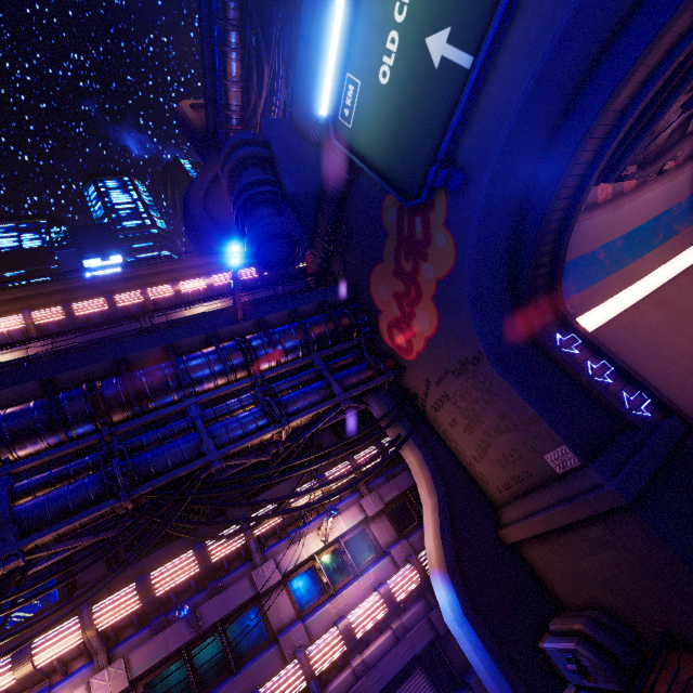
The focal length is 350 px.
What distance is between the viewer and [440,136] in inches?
381

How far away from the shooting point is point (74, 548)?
10305mm

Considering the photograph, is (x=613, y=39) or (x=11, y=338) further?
(x=11, y=338)

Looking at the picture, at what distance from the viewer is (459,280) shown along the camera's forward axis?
1141 cm

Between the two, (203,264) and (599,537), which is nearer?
(599,537)

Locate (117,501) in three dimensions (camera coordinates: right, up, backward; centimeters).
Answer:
(-638, -433, -965)

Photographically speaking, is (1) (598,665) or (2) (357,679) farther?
(2) (357,679)

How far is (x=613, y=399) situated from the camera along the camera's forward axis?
11.3 metres

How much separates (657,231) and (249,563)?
2443cm

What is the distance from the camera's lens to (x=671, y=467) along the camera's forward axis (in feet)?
32.2

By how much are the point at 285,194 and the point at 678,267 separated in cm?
2045

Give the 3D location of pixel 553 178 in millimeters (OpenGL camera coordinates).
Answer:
(6307, 5121, -10539)

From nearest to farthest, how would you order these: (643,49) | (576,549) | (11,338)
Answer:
1. (643,49)
2. (576,549)
3. (11,338)

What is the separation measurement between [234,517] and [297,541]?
269cm

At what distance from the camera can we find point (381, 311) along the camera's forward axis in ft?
50.3

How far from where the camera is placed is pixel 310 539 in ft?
45.5

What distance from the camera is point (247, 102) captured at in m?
35.4

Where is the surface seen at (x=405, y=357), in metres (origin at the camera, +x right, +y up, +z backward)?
(2.55, -0.49, -14.97)

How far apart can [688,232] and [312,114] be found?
67.1ft

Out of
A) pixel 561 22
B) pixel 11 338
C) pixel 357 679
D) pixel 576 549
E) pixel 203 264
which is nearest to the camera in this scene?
pixel 561 22

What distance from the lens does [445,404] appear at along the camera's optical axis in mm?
13789

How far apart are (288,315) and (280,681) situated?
12454mm

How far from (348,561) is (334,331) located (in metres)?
9.47
